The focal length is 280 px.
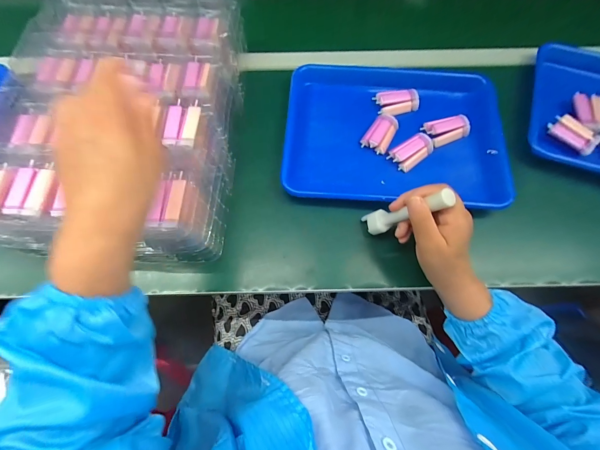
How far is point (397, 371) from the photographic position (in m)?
0.381

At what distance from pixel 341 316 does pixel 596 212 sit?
1.595 ft

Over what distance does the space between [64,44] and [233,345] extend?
1.755 feet

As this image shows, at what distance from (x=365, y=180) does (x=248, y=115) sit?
0.744 feet

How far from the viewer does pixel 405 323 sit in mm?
485

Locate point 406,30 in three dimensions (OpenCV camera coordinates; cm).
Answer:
(29.6, -54.0, 78.6)

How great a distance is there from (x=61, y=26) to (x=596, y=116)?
0.857 metres

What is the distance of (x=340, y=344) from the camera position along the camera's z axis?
41.3 cm

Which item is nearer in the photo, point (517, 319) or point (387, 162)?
point (517, 319)

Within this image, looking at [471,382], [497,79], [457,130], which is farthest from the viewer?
[497,79]

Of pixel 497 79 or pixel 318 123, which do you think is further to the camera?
pixel 497 79

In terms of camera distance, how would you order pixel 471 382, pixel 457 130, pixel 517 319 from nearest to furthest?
pixel 517 319
pixel 471 382
pixel 457 130

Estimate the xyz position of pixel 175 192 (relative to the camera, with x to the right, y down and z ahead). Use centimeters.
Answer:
(-14.1, -3.7, 31.9)

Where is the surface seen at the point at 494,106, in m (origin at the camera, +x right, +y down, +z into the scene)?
(0.311, -0.190, 0.453)

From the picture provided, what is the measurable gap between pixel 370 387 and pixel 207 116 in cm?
37.9

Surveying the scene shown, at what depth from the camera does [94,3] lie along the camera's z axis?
0.454 meters

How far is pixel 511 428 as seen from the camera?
0.903ft

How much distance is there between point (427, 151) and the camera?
1.446 ft

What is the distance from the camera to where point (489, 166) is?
433 millimetres

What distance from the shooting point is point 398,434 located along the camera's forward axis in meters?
0.256

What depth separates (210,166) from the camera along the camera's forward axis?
14.24 inches

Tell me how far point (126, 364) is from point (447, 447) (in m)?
0.282

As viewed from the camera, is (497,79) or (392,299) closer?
(392,299)
